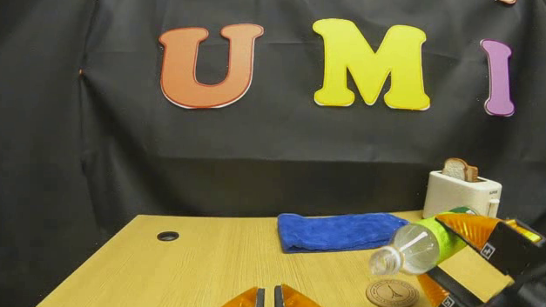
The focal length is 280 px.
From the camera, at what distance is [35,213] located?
21.31 inches

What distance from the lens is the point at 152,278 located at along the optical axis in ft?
1.366

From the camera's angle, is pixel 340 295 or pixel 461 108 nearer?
pixel 340 295

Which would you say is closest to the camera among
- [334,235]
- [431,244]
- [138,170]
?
[431,244]

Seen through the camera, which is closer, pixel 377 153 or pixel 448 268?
pixel 448 268

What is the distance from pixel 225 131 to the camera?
2.450 ft

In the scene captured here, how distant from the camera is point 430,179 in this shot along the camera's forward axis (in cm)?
67.3

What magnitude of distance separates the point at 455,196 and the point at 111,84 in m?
1.022

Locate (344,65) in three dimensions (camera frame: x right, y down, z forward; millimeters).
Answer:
(200, -284, 732)

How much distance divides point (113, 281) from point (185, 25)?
80.5cm

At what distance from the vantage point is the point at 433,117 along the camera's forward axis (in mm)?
713

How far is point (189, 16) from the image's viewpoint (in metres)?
0.757

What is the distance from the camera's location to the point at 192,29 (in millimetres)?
754

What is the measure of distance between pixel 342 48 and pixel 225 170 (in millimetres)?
513

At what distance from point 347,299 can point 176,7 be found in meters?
0.992

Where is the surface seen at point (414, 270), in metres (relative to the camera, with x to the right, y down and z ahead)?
(0.137, 0.123, 0.218)

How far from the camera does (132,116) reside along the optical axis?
2.447 ft

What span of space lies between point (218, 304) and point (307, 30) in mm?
790

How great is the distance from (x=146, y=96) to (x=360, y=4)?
72.1 cm

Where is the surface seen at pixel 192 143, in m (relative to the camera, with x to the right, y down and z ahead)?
(-0.221, -0.033, 0.749)

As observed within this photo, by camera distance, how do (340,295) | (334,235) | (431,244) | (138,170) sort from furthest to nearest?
(138,170) → (334,235) → (340,295) → (431,244)

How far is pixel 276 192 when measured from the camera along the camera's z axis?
74.5 cm
